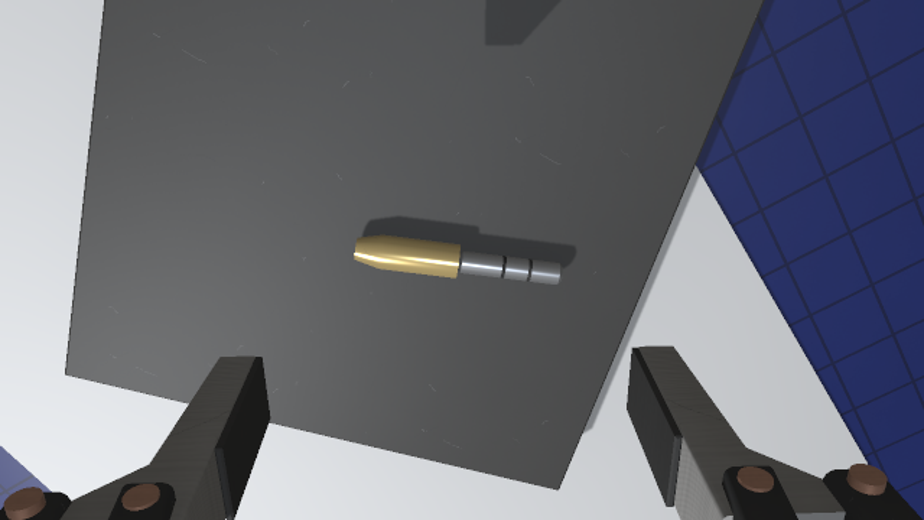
Compared with the jaws, the box seen at 396,145 is off to the left.
Comparing distances from the fingertips to the surface at 768,306 and to the plug seen at 449,260, the shorter one belongs to the plug seen at 449,260.
From the fingertips, the distance to the surface at 443,504 comes to 0.154 metres.
